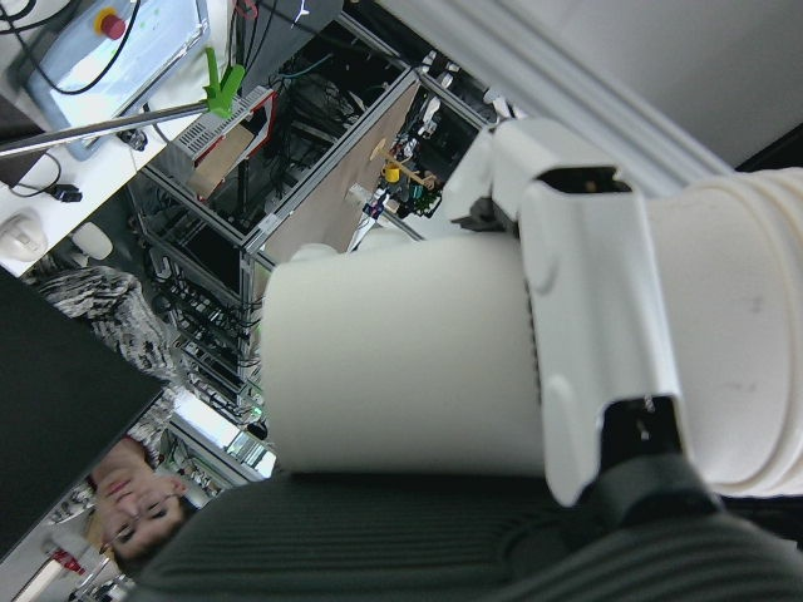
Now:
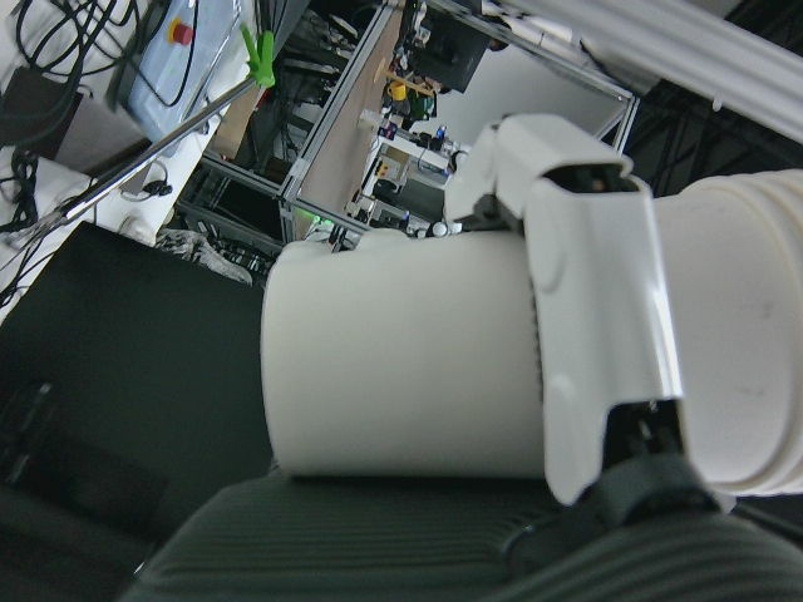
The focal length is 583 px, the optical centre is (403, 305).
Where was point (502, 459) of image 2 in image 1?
moved
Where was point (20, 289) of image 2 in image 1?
out of view
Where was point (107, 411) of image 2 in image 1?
out of view
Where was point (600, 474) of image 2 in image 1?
on the gripper
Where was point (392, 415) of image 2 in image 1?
moved
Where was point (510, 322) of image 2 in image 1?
moved
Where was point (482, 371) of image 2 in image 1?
moved
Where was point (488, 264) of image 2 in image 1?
moved
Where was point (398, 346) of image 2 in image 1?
moved
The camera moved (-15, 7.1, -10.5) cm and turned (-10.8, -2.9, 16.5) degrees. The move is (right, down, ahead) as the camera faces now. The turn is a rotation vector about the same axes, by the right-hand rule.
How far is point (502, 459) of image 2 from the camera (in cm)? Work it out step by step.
In image 1: it moved, so can't triangulate
Depth by eye ≈ 10.9 cm
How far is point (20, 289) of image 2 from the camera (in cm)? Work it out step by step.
In image 1: out of view, so can't triangulate
Depth by eye ≈ 68.0 cm
